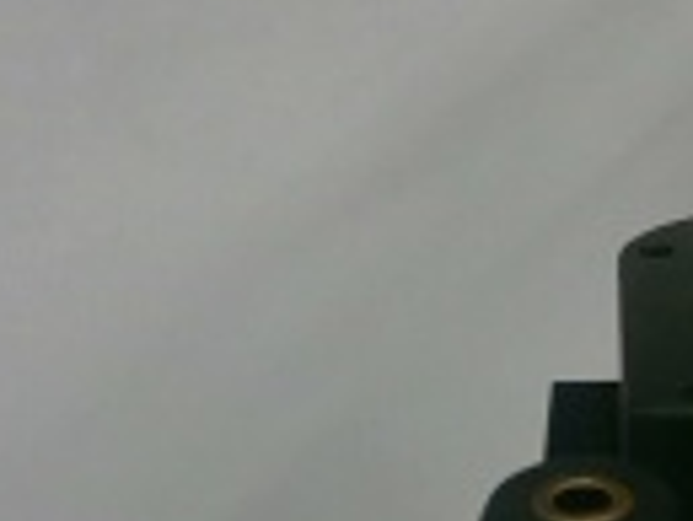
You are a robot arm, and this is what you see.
**Question:** How far into the scene is the spot at pixel (x=523, y=88), counting from the camera in m? Just the number.
**Answer:** 0.289

**Question:** Report the point-to-point distance between the spot at pixel (x=99, y=367) and the spot at pixel (x=550, y=260). (Unit: m) Just the number.
**Answer:** 0.095

**Question:** Estimate the true distance between the spot at pixel (x=523, y=88) and the spot at pixel (x=636, y=72). (Unit: m) Just the number.
**Answer:** 0.031

**Question:** How far is the spot at pixel (x=550, y=260) from where the picture was taken in m? Just the number.
**Answer:** 0.260

**Question:** From the camera, how far is the spot at pixel (x=136, y=351) in m? Just the number.
**Answer:** 0.245

